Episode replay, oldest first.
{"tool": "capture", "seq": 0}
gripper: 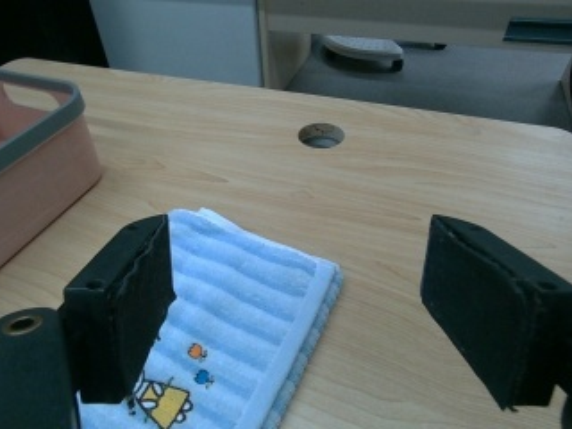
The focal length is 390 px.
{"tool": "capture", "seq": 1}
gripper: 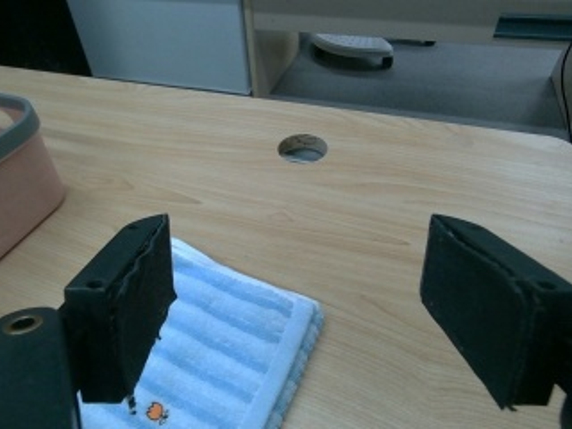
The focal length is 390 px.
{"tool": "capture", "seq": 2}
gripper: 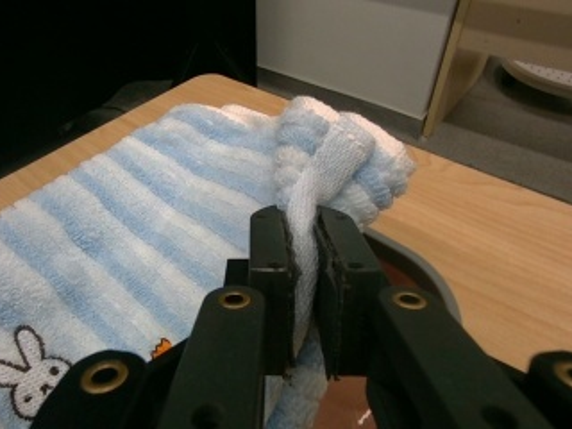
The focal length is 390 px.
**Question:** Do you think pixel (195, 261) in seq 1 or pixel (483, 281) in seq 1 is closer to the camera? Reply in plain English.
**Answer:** In the comparison between pixel (195, 261) in seq 1 and pixel (483, 281) in seq 1, the closer to the camera is pixel (483, 281) in seq 1.

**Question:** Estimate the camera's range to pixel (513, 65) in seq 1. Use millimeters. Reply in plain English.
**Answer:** The distance from the camera to pixel (513, 65) in seq 1 is 1757 millimetres.

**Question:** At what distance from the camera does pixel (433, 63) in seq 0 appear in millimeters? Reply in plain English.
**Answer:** Along the camera's viewing axis, pixel (433, 63) in seq 0 is 1851 millimetres out.

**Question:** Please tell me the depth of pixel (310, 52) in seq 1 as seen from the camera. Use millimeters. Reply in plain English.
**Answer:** Seen from the camera, pixel (310, 52) in seq 1 lies at a depth of 1933 millimetres.

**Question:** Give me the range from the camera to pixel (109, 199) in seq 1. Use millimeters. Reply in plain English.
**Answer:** The distance between the lens and pixel (109, 199) in seq 1 is 345 millimetres.

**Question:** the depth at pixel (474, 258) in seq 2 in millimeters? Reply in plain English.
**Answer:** The range from the camera to pixel (474, 258) in seq 2 is 279 millimetres.

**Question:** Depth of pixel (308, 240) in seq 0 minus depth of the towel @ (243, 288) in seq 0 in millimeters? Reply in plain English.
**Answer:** Pixel (308, 240) in seq 0 is more remote from the camera than the towel @ (243, 288) in seq 0 by 48 millimetres.

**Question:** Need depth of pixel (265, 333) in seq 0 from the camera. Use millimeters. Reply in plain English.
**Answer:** Measured from the camera, pixel (265, 333) in seq 0 is 241 millimetres away.

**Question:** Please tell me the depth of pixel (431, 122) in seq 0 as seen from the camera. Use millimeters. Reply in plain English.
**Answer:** Looking through the camera, pixel (431, 122) in seq 0 is about 432 millimetres away.

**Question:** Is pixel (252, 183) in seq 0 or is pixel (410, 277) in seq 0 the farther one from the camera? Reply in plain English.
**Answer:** Out of pixel (252, 183) in seq 0 and pixel (410, 277) in seq 0, the one further from the camera is pixel (252, 183) in seq 0.

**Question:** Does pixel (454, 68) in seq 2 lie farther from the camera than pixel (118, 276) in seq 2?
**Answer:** Yep

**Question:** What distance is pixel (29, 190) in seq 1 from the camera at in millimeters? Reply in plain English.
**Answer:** The camera sees pixel (29, 190) in seq 1 at a depth of 301 millimetres.

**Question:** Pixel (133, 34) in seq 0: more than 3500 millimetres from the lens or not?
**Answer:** Nope

